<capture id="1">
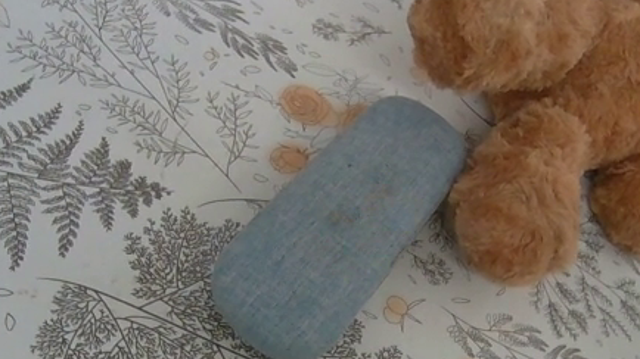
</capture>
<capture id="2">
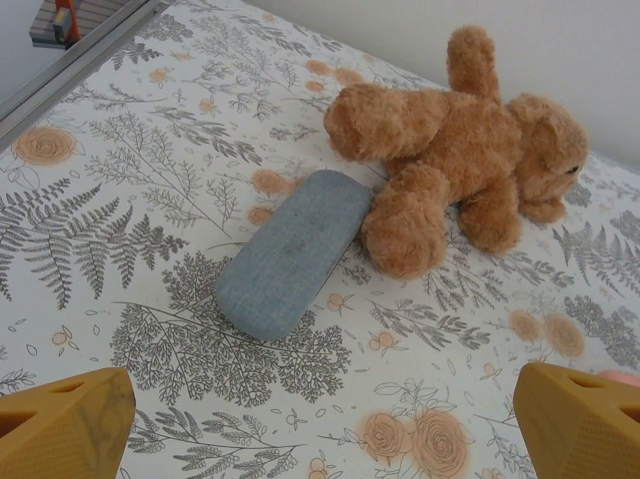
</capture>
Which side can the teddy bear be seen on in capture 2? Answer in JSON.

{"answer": "right"}

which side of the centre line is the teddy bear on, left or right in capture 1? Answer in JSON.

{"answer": "right"}

